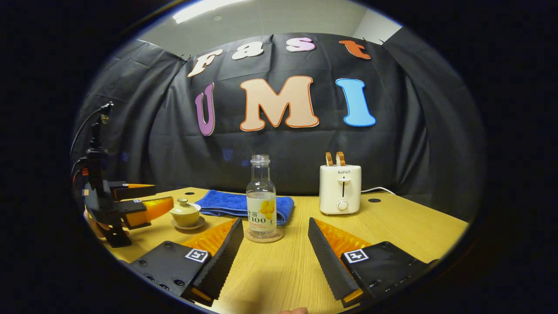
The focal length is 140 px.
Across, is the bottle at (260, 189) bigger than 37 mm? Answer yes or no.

yes

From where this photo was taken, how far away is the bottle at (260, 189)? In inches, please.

About 10.4 in from the camera.

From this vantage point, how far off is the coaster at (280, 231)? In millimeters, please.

Roughly 299 mm.

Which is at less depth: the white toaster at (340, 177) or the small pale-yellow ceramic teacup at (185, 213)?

I'd say the small pale-yellow ceramic teacup.

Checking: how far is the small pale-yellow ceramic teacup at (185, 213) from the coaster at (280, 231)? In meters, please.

Looks like 0.236 m.

